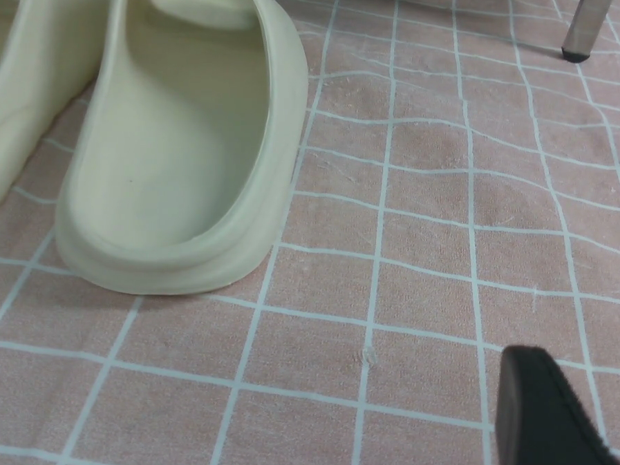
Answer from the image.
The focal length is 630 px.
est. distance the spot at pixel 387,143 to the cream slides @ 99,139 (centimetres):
18
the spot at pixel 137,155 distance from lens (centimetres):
33
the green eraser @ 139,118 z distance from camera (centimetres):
not in view
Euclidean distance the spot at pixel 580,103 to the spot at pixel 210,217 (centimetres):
30
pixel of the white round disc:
white round disc not found
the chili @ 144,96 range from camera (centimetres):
no chili in view
